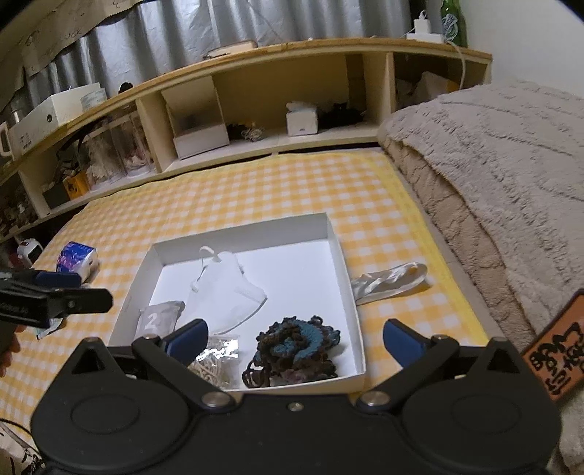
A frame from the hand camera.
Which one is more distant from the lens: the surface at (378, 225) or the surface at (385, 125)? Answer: The surface at (385, 125).
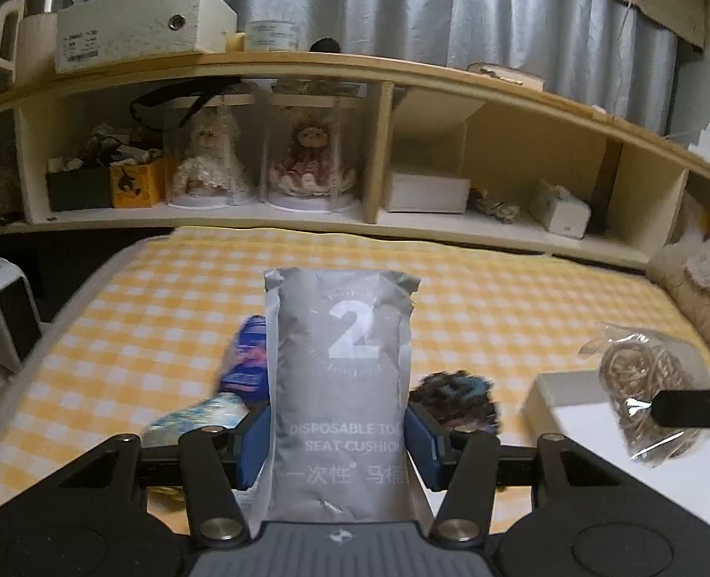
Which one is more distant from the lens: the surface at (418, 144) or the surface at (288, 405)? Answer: The surface at (418, 144).
